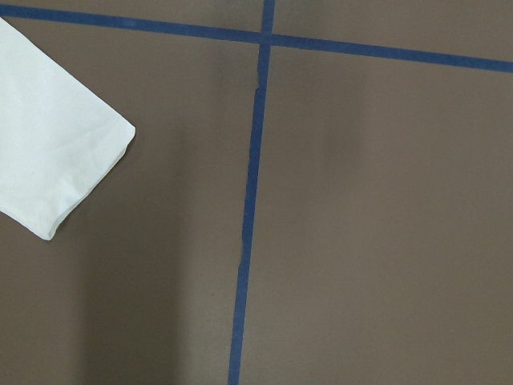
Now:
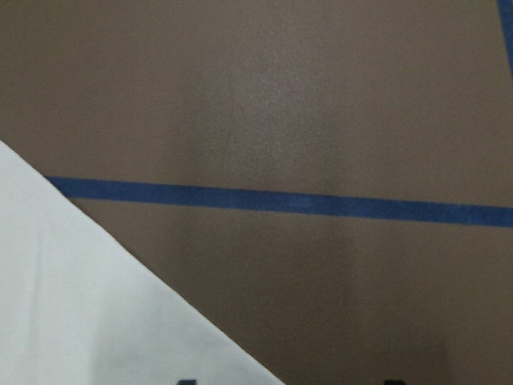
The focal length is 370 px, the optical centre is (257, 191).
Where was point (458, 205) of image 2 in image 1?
[218, 28]
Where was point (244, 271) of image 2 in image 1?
[98, 59]
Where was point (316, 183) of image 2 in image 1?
[140, 12]
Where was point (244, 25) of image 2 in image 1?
out of view
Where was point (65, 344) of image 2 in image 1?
[10, 91]
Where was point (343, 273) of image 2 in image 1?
[150, 62]
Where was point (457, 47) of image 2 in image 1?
out of view
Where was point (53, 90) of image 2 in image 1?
out of view
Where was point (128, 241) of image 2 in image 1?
[37, 41]
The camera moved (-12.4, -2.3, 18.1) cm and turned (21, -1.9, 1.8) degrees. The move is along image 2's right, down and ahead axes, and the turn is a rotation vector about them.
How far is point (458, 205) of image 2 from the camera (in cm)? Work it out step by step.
Same point in image 1: (218, 28)
Lens distortion: small
Corrected for the turn = (218, 28) rotated by (-21, 1.9, -1.8) degrees = (231, 174)
Disparity in x = 231 - 458 = -227 px
Pixels from centre = 231 - 257 = -26 px
Depth = (focal length · move right - pixels from centre · move ahead) / disparity = (370 · (-12.4) - (-26) · 18.1) / (-227) = (-4588 - (-470.6)) / (-227) = -4117.4 / (-227) = 18.1 cm
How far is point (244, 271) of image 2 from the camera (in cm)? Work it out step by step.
Same point in image 1: (98, 59)
Lens distortion: small
Corrected for the turn = (98, 59) rotated by (-21, 1.9, -1.8) degrees = (119, 205)
Disparity in x = 119 - 244 = -125 px
Pixels from centre = 119 - 257 = -138 px
Depth = (focal length · move right - pixels from centre · move ahead) / disparity = (370 · (-12.4) - (-138) · 18.1) / (-125) = (-4588 - (-2497.8)) / (-125) = -2090.2 / (-125) = 16.7 cm
